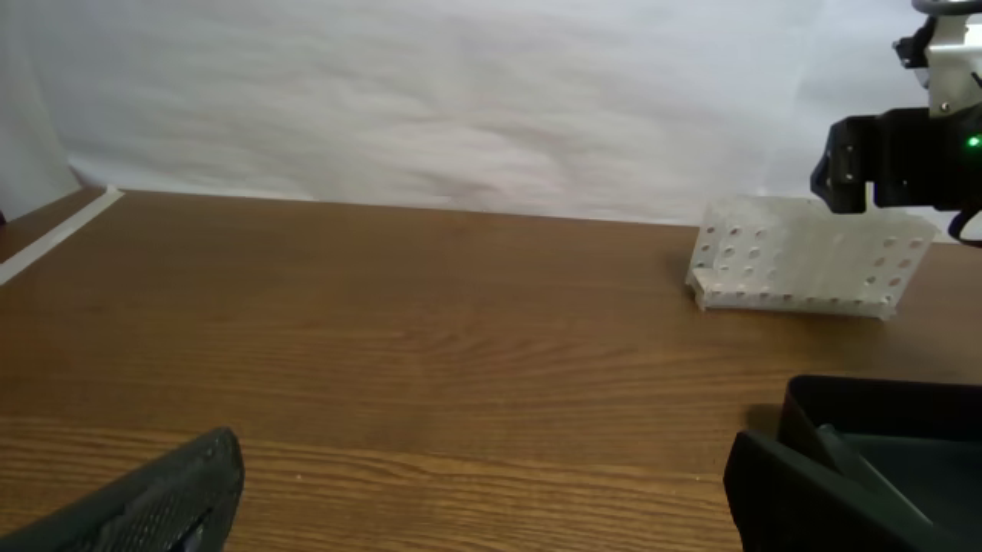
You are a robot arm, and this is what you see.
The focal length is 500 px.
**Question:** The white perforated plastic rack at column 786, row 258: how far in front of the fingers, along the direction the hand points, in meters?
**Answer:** About 0.347 m

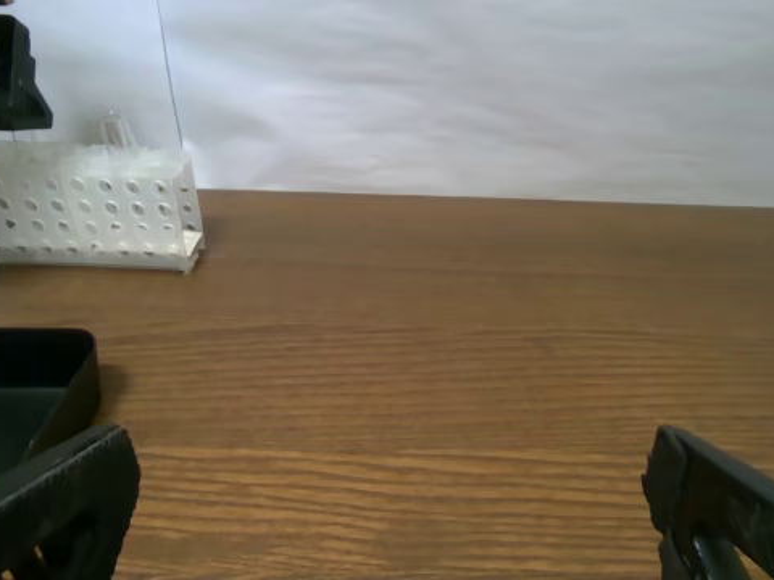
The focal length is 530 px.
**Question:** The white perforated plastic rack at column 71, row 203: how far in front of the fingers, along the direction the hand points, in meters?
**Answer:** About 0.336 m

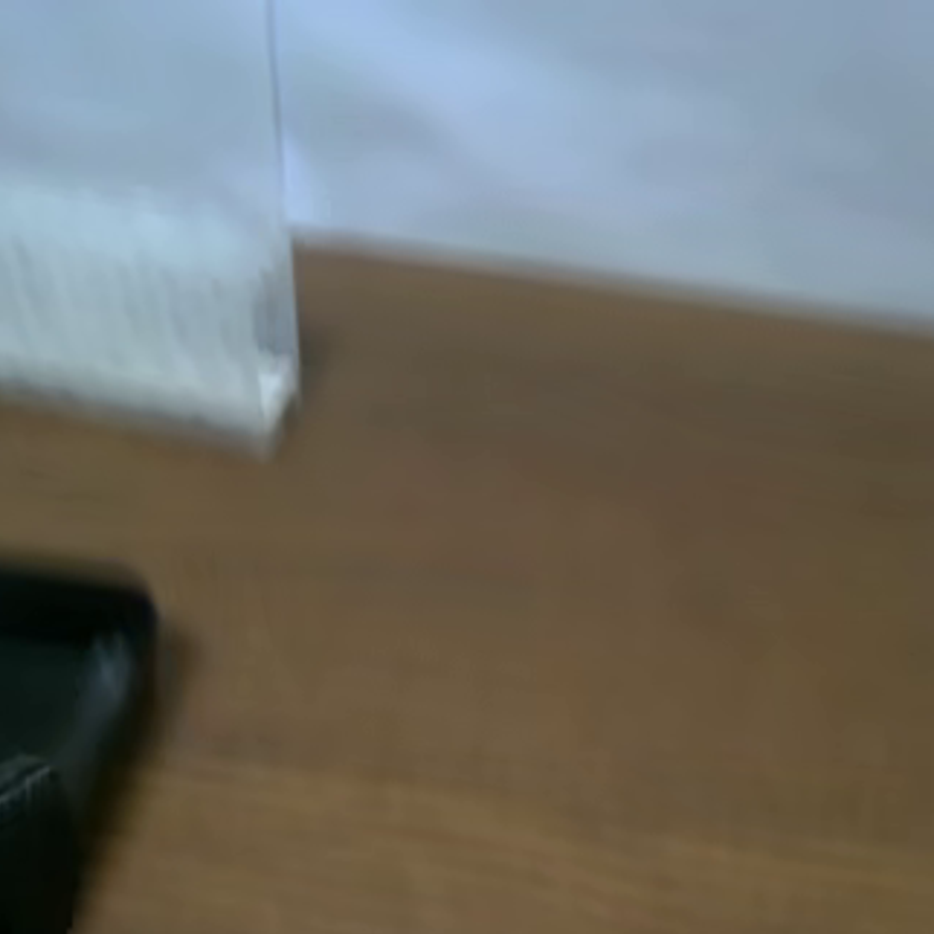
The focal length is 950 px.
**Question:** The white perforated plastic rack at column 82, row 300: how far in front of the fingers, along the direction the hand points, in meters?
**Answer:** About 0.349 m

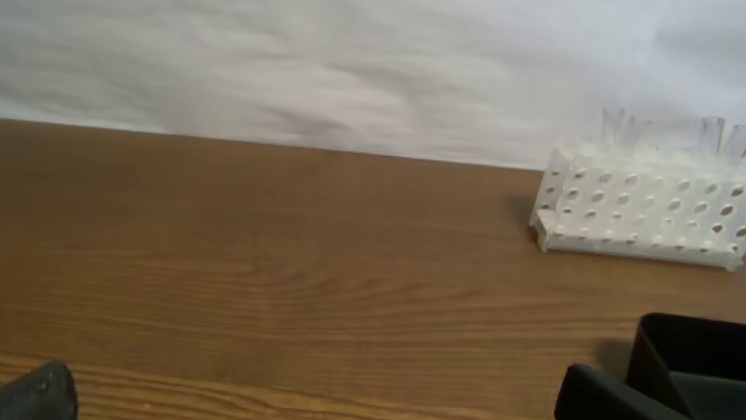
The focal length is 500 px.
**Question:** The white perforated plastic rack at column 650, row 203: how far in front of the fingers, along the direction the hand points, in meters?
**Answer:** About 0.336 m

